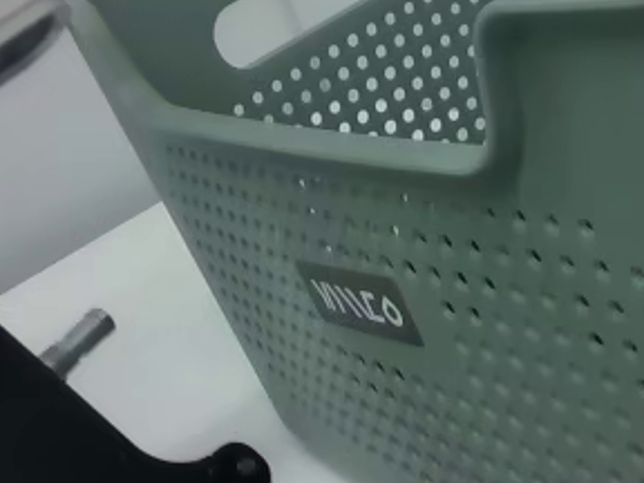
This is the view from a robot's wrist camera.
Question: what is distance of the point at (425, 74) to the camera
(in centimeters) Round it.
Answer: 57 centimeters.

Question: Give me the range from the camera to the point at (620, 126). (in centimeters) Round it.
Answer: 24 centimeters.

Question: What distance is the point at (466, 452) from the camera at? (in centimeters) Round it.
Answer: 37 centimeters.

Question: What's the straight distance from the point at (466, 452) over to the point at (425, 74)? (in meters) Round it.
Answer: 0.23 meters.

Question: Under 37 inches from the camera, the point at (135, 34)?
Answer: Yes.

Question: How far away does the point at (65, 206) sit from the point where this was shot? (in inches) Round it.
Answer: 35 inches.

